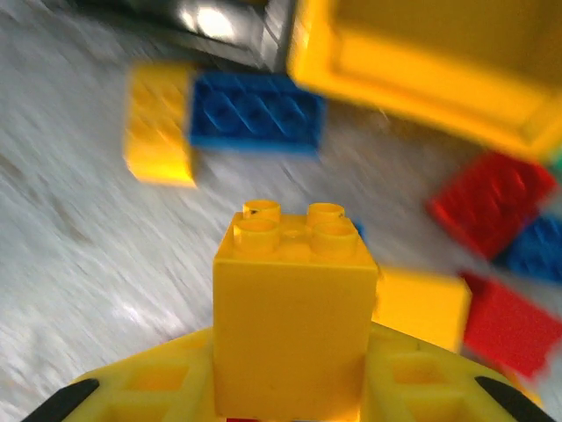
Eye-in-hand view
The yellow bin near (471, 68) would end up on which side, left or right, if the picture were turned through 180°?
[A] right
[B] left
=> [B]
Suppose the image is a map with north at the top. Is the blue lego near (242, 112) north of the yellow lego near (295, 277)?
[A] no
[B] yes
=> [B]
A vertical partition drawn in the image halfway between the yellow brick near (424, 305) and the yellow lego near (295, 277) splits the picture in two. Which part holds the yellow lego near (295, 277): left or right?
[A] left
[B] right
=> [A]
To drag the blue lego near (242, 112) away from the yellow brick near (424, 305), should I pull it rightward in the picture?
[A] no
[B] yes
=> [A]
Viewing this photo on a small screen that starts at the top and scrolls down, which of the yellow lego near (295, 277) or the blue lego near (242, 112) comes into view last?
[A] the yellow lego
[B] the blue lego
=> [A]
